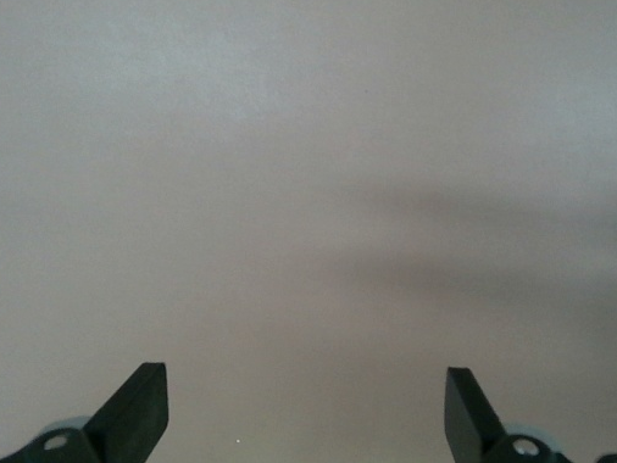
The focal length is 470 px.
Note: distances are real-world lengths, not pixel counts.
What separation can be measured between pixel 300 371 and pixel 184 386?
164 millimetres

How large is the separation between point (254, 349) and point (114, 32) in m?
0.442

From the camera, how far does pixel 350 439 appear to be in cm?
67.5

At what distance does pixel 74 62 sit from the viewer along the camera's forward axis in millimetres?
589

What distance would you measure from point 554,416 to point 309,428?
0.345 meters

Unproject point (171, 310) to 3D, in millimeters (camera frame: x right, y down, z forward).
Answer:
(-184, 105, 651)

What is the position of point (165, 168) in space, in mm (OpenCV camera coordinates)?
(-182, -80, 610)

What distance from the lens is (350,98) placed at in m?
0.577

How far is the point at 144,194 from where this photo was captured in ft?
2.031

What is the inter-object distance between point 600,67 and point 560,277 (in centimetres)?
26.9

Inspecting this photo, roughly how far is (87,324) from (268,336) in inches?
9.77

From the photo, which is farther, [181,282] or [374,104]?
[181,282]

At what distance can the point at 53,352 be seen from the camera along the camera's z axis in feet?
2.213

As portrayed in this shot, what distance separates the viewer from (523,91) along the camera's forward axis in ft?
1.840

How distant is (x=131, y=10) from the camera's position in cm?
57.1

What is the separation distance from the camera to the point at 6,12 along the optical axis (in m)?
0.582

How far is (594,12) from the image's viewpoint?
53.6 cm

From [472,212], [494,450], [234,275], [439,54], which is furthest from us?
[234,275]

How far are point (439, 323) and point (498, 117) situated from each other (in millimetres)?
279

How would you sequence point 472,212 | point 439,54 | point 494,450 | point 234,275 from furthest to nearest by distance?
point 234,275 → point 472,212 → point 439,54 → point 494,450

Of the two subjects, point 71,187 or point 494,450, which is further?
point 71,187

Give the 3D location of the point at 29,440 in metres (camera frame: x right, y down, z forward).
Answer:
(-0.397, 0.298, 0.705)

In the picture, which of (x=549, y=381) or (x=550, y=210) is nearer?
(x=550, y=210)
